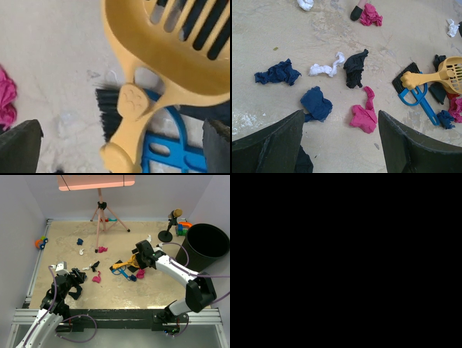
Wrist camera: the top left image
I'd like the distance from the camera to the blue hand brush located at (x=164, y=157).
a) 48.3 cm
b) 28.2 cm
b
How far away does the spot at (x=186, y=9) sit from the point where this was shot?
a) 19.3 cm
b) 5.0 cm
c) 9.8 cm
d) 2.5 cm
a
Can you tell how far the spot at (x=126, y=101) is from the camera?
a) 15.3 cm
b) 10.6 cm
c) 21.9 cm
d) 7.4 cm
c
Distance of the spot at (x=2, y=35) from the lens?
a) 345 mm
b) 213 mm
a
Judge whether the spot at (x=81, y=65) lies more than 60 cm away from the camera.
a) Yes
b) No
b
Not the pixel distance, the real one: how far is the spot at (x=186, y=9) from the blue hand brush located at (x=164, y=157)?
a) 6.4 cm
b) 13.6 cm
b
